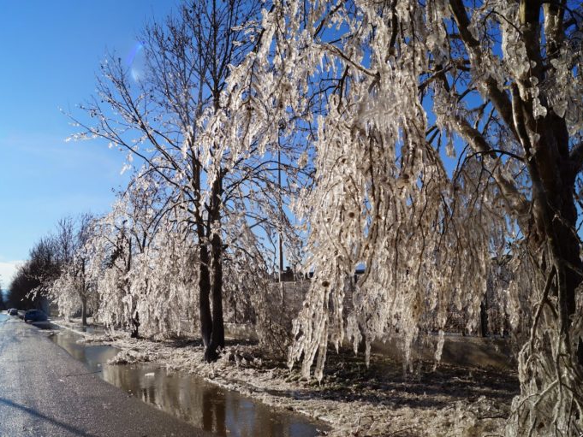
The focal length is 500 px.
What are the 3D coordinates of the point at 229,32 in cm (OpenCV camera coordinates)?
(-161, -481, 1288)

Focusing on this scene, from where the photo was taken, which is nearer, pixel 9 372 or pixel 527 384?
pixel 527 384

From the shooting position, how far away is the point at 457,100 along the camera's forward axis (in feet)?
15.6

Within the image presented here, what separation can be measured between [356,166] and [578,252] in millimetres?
2220

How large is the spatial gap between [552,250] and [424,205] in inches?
41.0

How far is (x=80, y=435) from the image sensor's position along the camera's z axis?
6.48 meters

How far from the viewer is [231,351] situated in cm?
1220

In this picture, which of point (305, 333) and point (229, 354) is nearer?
point (305, 333)

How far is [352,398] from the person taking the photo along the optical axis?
25.6 feet

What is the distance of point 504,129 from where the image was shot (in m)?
6.40

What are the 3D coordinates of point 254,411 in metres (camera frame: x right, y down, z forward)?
(-0.56, 2.92, 7.53)

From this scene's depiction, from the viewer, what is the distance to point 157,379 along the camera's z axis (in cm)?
1073

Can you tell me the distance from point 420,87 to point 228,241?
27.6 ft

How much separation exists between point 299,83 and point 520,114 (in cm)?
198

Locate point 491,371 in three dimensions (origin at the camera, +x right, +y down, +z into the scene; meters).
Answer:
(3.67, 2.80, 9.20)

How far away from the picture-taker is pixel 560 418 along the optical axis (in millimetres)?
3447

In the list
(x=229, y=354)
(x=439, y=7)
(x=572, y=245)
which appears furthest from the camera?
(x=229, y=354)

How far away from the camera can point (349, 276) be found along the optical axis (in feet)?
13.0

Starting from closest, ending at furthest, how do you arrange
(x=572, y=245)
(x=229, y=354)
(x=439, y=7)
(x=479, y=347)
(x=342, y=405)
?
(x=439, y=7) < (x=572, y=245) < (x=342, y=405) < (x=479, y=347) < (x=229, y=354)

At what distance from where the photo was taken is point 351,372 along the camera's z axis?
9514 mm

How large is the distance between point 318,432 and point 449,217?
11.3ft

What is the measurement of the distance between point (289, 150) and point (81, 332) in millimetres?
21695
